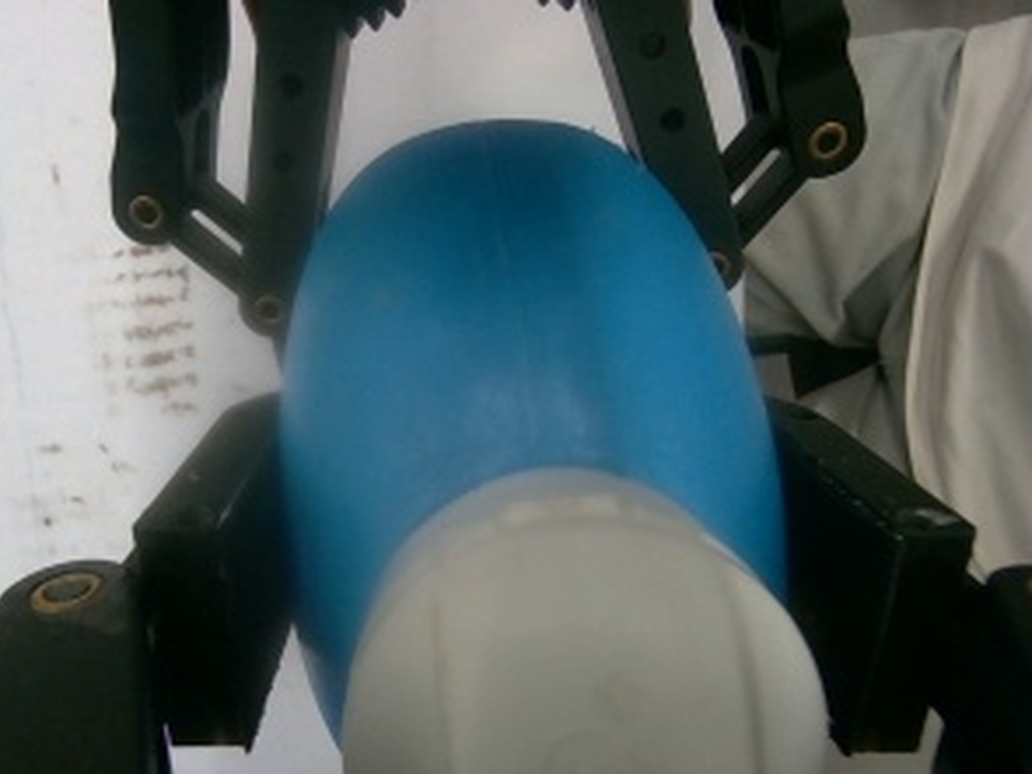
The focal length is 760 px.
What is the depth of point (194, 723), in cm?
7.9
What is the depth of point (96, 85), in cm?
30.0
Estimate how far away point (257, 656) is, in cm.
8.3
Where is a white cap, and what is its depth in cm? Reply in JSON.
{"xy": [585, 688], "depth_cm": 5.4}
